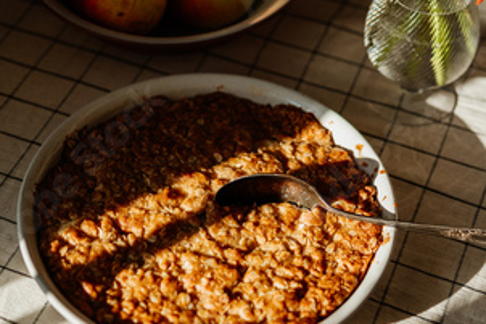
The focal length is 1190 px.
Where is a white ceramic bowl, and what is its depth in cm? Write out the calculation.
Location: (189, 91)
Endpoints: (18, 207), (395, 213)
Size in pixels = √((395 - 18)² + (213 - 207)²) = 377 px
True size ≈ 28.3 cm
Distance from the camera = focal length · true size / size in pixels = 1190 · 28.3 / 377 = 89.3 cm
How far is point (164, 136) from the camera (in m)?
0.901
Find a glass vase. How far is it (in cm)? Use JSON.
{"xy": [424, 24], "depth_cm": 87.3}
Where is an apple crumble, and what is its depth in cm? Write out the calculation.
Location: (197, 244)
Endpoints: (36, 218), (380, 234)
Size in pixels = √((380 - 36)² + (234 - 218)²) = 344 px
True size ≈ 24.5 cm
Distance from the camera = focal length · true size / size in pixels = 1190 · 24.5 / 344 = 84.8 cm
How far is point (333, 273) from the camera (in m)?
0.822
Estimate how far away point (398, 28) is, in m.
0.884
